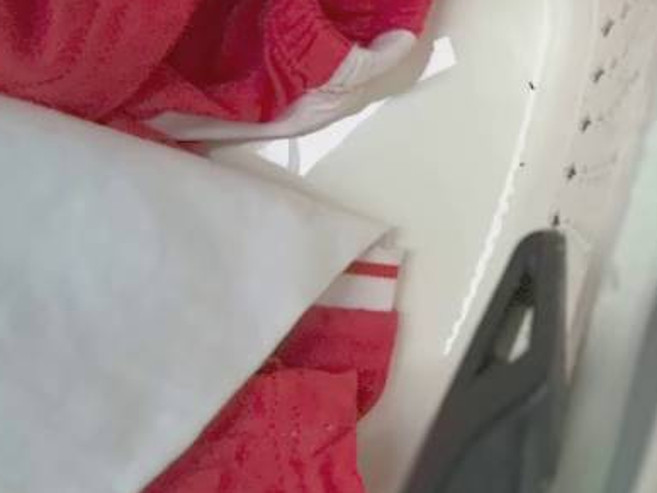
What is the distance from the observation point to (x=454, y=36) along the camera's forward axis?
26.2 cm

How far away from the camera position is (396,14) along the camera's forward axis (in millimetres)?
263

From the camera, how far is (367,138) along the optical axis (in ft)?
0.91

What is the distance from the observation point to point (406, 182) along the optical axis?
0.27 meters

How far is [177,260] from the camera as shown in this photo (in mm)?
239

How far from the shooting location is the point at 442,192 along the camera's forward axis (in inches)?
10.14

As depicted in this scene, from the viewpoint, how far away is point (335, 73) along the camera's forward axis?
0.27 m

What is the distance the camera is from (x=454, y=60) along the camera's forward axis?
261mm

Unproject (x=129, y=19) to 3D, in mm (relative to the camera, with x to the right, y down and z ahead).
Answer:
(-50, -60, 242)

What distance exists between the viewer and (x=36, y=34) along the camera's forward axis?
24.3 cm

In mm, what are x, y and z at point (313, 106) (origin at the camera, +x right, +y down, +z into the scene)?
(-5, -44, 278)
